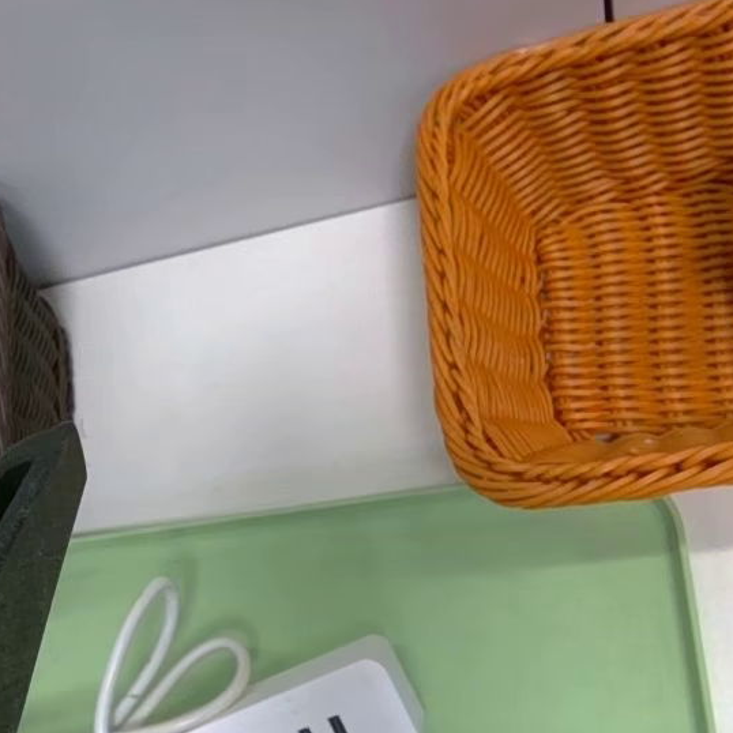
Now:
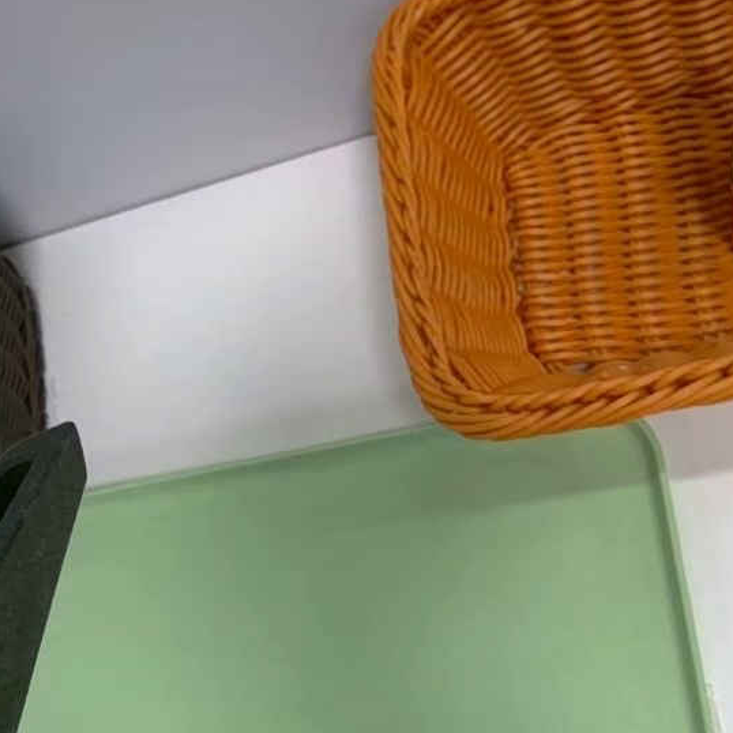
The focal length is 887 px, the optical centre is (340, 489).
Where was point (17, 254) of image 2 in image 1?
[53, 295]
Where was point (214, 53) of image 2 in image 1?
[264, 118]
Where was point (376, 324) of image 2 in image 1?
[405, 384]
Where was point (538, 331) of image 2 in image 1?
[565, 400]
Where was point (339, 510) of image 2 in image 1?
[362, 564]
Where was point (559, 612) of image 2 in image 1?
[576, 676]
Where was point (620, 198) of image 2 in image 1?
[649, 275]
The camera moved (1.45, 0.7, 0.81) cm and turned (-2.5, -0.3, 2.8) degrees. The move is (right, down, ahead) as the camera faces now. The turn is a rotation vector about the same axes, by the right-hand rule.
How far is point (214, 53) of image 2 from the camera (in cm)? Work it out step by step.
In image 1: (264, 118)
Lens distortion: small
With the camera's turn undone = (264, 118) rotated by (2.5, 0.3, -2.8) degrees = (248, 76)
Shift in x = 248 - 214 = 34 px
Pixels from centre = 248 - 340 = -92 px
Depth = (focal length * move right - pixels from centre * move ahead) / shift = (887 * 1.45 - (-92) * 0.81) / 34 = (1286.15 - (-74.52)) / 34 = 1360.67 / 34 = 40.0 cm
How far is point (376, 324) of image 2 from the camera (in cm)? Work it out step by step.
In image 1: (405, 384)
Lens distortion: small
With the camera's turn undone = (405, 384) rotated by (2.5, 0.3, -2.8) degrees = (404, 341)
Shift in x = 404 - 376 = 28 px
Pixels from centre = 404 - 340 = 64 px
Depth = (focal length * move right - pixels from centre * move ahead) / shift = (887 * 1.45 - 64 * 0.81) / 28 = (1286.15 - 51.84) / 28 = 1234.31 / 28 = 44.1 cm
